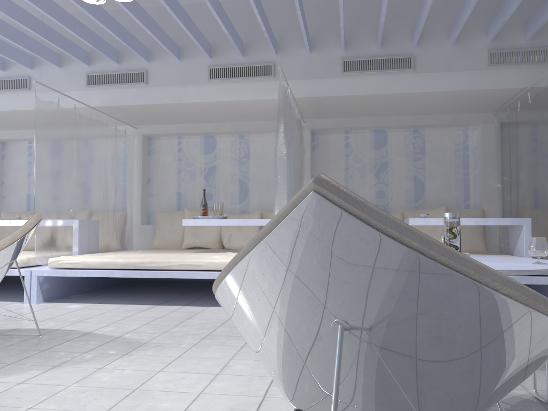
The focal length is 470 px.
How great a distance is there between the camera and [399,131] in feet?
19.3

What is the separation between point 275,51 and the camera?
489 centimetres

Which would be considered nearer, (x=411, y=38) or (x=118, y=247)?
(x=411, y=38)

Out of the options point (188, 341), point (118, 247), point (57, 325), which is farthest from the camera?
point (118, 247)

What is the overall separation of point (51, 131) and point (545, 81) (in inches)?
185

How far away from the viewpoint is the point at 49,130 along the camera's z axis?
14.5 ft

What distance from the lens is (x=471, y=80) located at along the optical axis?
4.61 metres

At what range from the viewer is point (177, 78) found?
201 inches

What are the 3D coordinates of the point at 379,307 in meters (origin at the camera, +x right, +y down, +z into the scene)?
(0.20, 0.19, 0.89)

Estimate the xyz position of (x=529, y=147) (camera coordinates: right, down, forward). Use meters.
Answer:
(2.39, -0.54, 4.44)

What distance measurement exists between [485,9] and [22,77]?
4990 millimetres

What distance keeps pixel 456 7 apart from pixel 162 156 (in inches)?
154

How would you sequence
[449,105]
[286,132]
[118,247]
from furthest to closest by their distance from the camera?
[118,247] → [449,105] → [286,132]

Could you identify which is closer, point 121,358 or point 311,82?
point 121,358

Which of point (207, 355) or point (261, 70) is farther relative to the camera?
point (261, 70)

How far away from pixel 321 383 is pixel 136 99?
15.3 feet

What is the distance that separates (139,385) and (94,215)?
139 inches

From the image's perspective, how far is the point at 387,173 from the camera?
5.88 m

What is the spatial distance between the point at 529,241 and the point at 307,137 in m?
2.72

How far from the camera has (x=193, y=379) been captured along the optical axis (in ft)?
6.81

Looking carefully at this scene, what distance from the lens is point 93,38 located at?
4691 mm

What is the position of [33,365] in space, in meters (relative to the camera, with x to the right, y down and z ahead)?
(-1.16, 0.77, 2.28)

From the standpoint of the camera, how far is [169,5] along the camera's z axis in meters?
3.88
